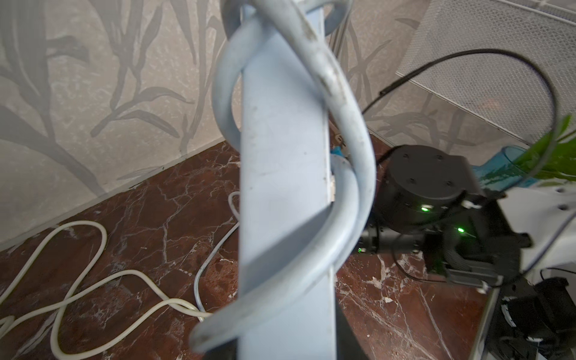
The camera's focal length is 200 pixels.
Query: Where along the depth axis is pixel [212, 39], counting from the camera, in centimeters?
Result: Around 45.7 cm
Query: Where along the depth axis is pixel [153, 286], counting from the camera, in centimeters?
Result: Around 36.6 cm
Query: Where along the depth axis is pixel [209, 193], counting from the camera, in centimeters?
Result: Around 50.0 cm
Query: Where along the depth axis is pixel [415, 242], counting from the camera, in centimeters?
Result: Around 21.8 cm
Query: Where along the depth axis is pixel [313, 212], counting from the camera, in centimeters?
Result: Around 6.0 cm
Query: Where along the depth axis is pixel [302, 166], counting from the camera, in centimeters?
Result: Around 6.2 cm
